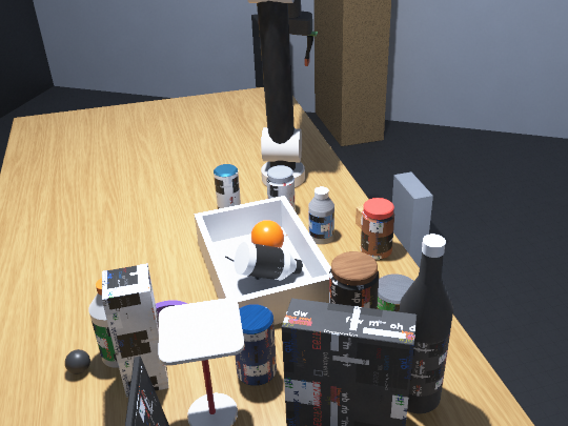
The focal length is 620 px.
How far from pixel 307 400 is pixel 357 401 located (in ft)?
0.238

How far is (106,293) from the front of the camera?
2.946 feet

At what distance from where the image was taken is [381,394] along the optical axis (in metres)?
0.849

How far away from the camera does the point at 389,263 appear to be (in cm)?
125.9

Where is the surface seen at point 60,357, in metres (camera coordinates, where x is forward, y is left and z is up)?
(1.082, 0.382, -0.246)

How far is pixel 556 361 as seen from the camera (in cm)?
223.3

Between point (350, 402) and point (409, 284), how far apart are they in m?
0.337

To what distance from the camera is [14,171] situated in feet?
5.382

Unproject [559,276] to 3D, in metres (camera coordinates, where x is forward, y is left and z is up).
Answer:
(2.632, -1.197, -0.275)

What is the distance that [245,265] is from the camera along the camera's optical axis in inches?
45.42

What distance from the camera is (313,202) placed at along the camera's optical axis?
50.57 inches

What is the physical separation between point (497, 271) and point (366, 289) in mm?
1843

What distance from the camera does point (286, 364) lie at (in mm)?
861

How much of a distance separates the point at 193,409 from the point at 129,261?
0.431 m

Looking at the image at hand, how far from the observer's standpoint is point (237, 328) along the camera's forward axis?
85.9cm

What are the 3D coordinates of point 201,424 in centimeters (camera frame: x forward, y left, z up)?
(94.2, 12.3, -31.8)

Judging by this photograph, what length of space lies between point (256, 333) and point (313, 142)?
88.2 centimetres

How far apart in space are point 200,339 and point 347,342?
20.0 centimetres
